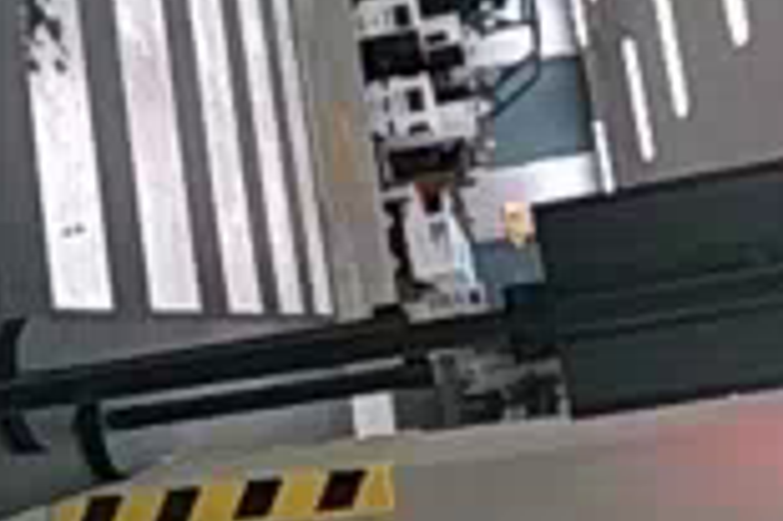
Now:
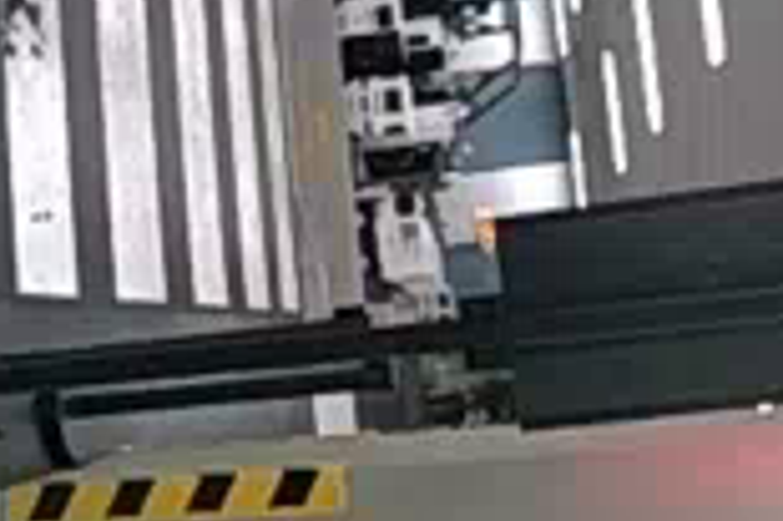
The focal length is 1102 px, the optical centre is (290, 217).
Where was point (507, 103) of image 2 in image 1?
[528, 97]
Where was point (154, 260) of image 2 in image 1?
[186, 270]
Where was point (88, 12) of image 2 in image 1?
[108, 25]
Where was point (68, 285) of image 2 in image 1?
[103, 299]
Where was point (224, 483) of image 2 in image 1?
[270, 488]
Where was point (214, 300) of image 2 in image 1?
[248, 307]
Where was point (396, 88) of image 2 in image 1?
[417, 87]
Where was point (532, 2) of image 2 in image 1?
out of view
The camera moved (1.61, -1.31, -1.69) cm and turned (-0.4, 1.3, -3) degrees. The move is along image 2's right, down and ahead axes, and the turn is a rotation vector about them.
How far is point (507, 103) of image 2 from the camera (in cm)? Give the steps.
Match in image 1: (528, 97)
Lens distortion: small
With the camera's turn undone = (528, 97) rotated by (0.4, -1.3, 3) degrees = (508, 102)
Parallax in x = 508 - 507 = 1 px, too small to triangulate
Depth ~ 798.9 cm
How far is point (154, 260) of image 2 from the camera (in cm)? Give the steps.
Match in image 1: (186, 270)
Lens distortion: small
With the camera's turn undone = (186, 270) rotated by (0.4, -1.3, 3) degrees = (158, 256)
Parallax in x = 158 - 154 = 4 px, too small to triangulate
Depth ~ 391.4 cm
